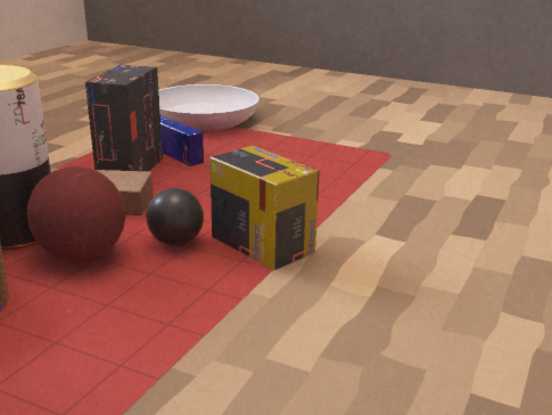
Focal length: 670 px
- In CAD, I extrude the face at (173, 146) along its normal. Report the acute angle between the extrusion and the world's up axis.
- 90 degrees
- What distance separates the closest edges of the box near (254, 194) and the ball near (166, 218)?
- 0.3 inches
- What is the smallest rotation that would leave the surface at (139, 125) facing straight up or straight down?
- 90 degrees
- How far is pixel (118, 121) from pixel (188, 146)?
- 3.2 inches
